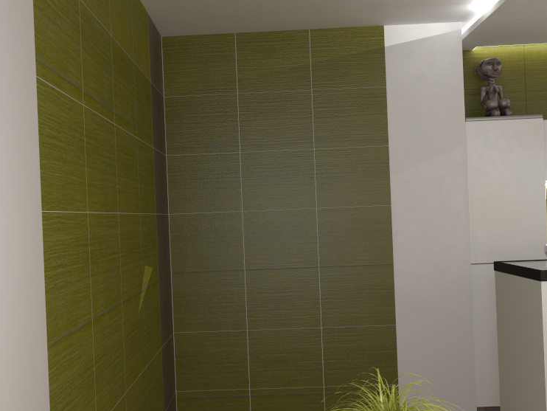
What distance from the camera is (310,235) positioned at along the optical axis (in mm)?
4601

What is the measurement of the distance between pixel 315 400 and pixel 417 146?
1916mm

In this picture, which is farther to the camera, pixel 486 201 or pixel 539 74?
pixel 539 74

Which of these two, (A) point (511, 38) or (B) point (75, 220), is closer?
(B) point (75, 220)

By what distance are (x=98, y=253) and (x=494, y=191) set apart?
302 cm

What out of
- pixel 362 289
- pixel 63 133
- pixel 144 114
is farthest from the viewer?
pixel 362 289

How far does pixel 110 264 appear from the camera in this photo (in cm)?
283

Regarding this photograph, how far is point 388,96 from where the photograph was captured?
4.63 meters

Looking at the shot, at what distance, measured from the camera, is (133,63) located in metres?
3.53

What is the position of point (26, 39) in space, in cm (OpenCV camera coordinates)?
(-73, -49, 191)

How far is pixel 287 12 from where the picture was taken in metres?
4.21

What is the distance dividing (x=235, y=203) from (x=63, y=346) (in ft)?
8.40

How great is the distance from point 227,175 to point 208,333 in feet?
3.66

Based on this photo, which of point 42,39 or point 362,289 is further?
point 362,289

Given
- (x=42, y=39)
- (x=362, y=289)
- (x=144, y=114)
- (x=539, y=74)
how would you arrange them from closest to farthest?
(x=42, y=39), (x=144, y=114), (x=362, y=289), (x=539, y=74)

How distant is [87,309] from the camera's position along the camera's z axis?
7.96ft

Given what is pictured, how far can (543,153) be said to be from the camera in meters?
4.64

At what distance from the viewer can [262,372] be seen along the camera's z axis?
15.0 feet

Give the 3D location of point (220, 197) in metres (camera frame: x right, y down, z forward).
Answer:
(-0.37, -0.06, 4.60)

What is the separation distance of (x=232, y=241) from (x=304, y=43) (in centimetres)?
148

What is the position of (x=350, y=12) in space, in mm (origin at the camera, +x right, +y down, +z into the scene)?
(499, -1250, 4302)

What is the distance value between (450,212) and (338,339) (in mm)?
1185

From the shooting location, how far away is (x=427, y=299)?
15.1 ft
